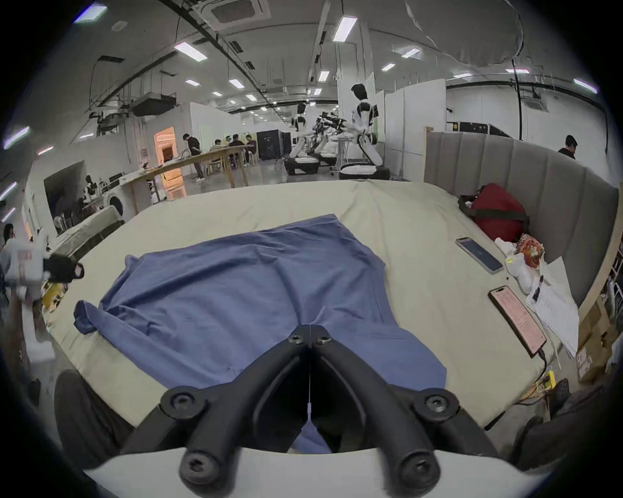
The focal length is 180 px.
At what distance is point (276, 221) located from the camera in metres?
0.54

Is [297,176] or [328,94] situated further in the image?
[328,94]

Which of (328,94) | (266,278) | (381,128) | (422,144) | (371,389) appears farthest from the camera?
(328,94)

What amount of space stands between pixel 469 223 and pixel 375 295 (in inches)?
20.78

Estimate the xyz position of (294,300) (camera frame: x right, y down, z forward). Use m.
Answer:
(-0.025, 0.077, 0.267)

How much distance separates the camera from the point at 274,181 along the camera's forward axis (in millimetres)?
3544

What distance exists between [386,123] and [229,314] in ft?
13.99

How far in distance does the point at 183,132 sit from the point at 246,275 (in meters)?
7.74

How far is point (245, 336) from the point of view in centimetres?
22.1

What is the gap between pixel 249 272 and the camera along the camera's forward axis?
0.33m

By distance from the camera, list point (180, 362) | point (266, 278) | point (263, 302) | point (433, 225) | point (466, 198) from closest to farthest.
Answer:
point (180, 362) → point (263, 302) → point (266, 278) → point (433, 225) → point (466, 198)

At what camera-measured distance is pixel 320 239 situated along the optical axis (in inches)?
15.92

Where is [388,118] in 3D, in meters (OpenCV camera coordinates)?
(1.570, -2.675, 2.927)

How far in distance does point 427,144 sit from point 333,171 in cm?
298.8

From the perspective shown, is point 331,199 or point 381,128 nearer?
point 331,199

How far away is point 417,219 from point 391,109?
11.953ft

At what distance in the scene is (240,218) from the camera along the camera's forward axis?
1.941 ft

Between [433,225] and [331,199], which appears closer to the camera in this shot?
[433,225]

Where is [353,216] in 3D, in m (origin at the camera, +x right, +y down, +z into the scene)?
(0.128, -0.100, 0.545)

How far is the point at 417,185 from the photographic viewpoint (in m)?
0.91

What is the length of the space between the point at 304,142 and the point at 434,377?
13.170ft

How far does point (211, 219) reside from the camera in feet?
2.02

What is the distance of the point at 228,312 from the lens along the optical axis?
9.90 inches
